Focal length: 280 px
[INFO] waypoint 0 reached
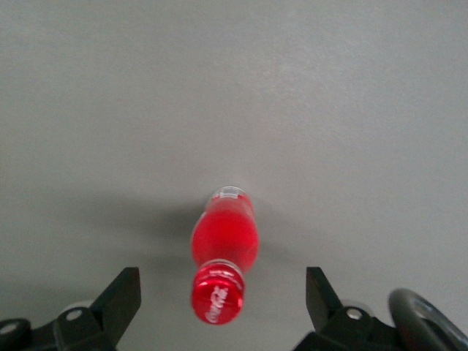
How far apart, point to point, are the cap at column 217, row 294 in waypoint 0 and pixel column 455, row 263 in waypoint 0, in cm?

34.1 cm.

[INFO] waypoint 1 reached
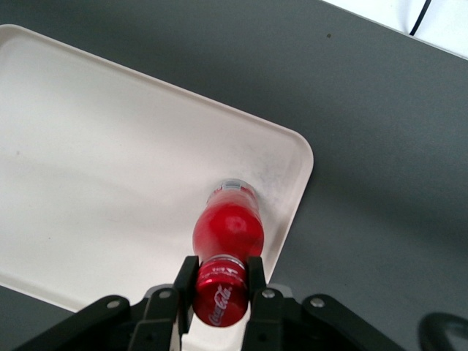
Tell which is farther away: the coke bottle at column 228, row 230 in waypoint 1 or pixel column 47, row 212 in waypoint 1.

Pixel column 47, row 212 in waypoint 1.

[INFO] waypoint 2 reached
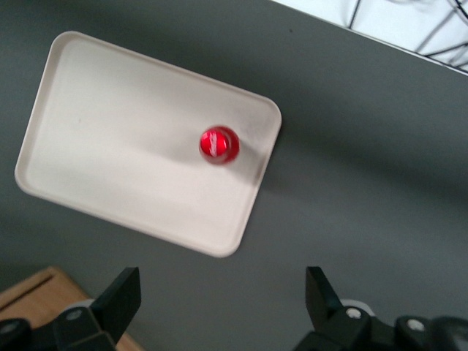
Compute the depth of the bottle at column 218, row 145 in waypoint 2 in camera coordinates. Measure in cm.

29.5 cm.

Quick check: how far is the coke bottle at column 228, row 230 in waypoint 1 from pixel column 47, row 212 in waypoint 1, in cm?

24.9 cm.

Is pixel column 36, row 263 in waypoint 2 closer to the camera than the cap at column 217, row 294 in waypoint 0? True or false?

False.

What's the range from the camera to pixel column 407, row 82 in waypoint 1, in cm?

31.8 cm.

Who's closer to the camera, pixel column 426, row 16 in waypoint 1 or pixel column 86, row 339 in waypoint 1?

Pixel column 86, row 339 in waypoint 1.

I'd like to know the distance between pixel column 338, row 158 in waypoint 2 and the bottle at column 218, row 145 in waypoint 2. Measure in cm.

25.4 cm.

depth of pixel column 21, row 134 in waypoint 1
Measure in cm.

30.5 cm.

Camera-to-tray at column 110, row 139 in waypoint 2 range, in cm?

45.5 cm.

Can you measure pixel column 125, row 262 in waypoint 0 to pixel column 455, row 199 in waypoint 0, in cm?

38.4 cm.

